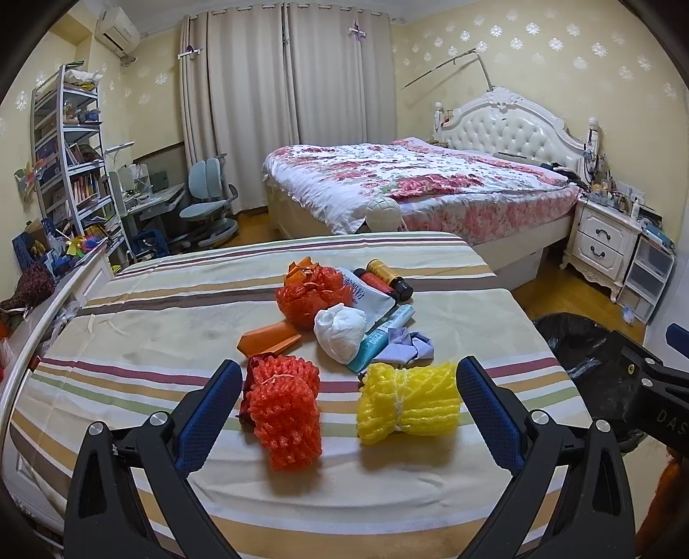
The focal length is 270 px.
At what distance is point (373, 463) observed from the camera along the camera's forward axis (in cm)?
15.3

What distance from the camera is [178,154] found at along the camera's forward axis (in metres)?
2.113

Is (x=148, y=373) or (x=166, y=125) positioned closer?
(x=148, y=373)

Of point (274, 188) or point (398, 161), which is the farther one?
point (274, 188)

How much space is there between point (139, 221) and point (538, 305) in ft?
9.501

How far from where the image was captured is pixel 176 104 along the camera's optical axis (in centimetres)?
182.4

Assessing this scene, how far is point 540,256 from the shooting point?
1339 mm

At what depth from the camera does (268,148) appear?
248.8 cm

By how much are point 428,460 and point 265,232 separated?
2.423 metres

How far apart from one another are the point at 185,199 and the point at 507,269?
9.434 ft

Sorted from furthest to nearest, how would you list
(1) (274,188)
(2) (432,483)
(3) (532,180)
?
1. (1) (274,188)
2. (3) (532,180)
3. (2) (432,483)

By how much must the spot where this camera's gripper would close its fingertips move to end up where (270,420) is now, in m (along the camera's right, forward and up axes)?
(-0.046, 0.007, -0.043)

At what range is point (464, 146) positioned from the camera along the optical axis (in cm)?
232.3

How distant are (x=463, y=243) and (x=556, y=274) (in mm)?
1617

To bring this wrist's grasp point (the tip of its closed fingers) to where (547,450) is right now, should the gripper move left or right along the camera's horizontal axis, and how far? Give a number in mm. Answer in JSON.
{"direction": "right", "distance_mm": 55}

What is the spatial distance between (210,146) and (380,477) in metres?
2.980

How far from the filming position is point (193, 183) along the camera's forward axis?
2.093m

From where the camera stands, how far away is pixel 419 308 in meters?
0.293

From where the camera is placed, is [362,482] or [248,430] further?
[248,430]

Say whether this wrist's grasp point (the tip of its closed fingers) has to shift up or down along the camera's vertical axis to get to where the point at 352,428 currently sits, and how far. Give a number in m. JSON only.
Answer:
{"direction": "down", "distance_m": 0.070}

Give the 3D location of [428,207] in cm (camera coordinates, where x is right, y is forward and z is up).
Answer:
(23.9, 74.1, 24.3)

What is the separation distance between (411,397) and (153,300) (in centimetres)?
40.8

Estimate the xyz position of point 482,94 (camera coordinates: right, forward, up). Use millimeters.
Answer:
(1377, 1906, 2001)

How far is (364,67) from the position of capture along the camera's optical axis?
7.767 ft

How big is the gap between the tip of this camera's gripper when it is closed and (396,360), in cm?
9.1

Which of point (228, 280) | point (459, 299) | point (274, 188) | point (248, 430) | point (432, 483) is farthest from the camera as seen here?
point (274, 188)

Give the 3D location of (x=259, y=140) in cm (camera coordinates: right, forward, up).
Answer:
(-95.1, 239.7, 158.8)
